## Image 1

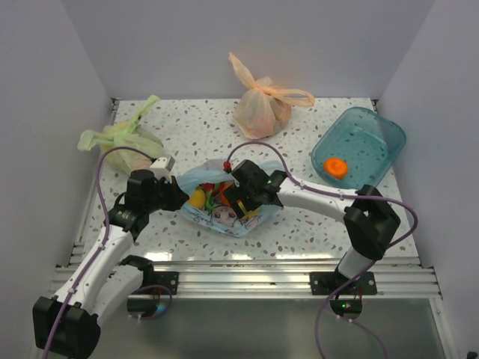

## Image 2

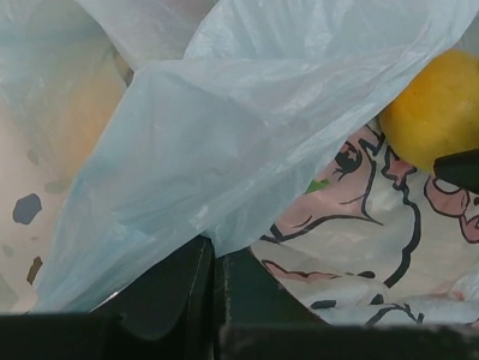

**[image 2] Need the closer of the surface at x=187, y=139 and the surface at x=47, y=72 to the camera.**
The surface at x=187, y=139.

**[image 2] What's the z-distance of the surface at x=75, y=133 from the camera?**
0.243 m.

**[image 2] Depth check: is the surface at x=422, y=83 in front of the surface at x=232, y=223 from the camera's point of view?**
No.

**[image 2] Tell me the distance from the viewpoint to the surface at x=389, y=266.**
0.308 m.

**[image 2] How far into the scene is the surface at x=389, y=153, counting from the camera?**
0.312 m.

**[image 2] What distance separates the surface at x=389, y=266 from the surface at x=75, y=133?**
0.210 m.

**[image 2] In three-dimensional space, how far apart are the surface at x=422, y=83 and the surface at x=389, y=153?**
0.058 m.

